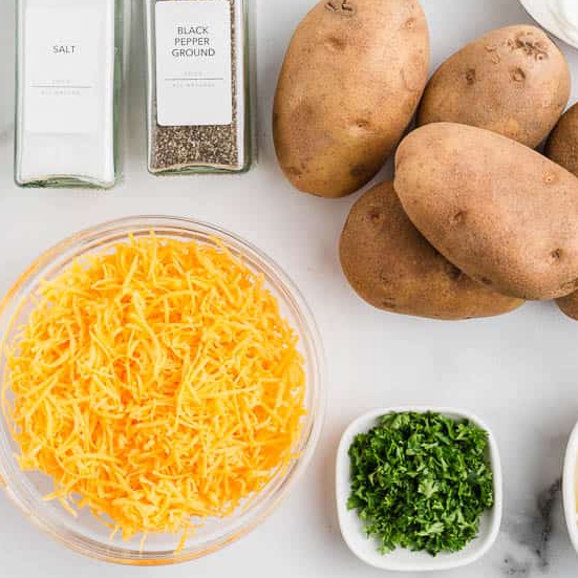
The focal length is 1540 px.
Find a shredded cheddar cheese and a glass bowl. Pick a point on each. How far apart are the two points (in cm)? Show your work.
Shredded cheddar cheese: pixel (156, 385), depth ≈ 61.3 cm
Glass bowl: pixel (40, 484), depth ≈ 65.5 cm
Difference in the image plane ≈ 7.6 cm
Depth difference = 65.5 − 61.3 = 4.2 cm
Distance = √(difference in the image plane² + depth difference²) = √(7.6² + 4.2²) = 8.7 cm
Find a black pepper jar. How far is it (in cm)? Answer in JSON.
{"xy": [198, 42], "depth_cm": 63.1}
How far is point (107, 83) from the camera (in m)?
0.634
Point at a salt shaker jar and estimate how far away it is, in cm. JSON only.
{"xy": [70, 55], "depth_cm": 63.2}
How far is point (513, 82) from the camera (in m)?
0.625
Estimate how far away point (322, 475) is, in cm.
67.6
